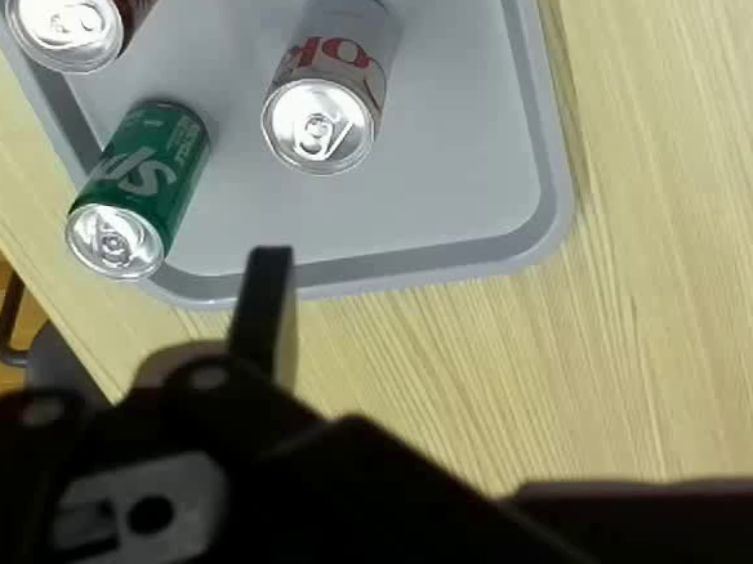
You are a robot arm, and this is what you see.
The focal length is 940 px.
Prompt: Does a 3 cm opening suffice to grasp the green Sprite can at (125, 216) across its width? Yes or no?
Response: No.

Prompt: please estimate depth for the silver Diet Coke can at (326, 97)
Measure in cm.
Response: 43.8

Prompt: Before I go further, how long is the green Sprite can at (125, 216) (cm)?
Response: 11.2

